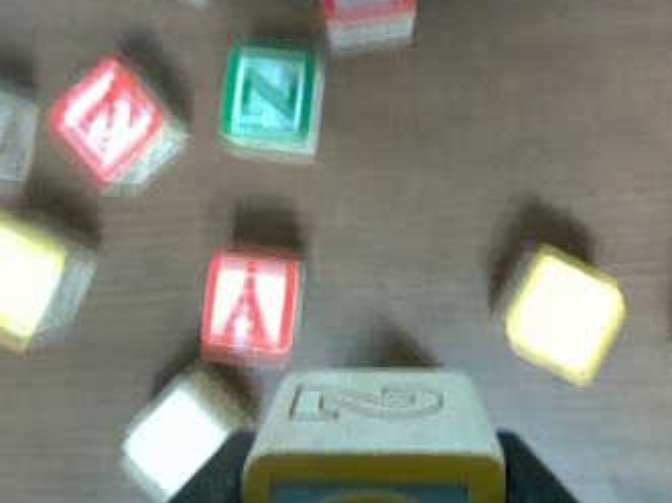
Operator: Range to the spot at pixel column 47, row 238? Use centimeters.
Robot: 23.4 centimeters.
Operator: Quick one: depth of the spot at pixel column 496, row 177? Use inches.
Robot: 9.5 inches.
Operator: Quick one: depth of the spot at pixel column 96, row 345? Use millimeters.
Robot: 253 millimeters.
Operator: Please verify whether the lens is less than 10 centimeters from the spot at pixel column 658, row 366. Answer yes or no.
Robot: No.
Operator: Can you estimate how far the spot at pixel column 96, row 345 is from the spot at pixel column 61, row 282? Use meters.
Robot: 0.036 meters.
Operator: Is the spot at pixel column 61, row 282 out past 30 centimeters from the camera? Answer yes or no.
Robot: No.
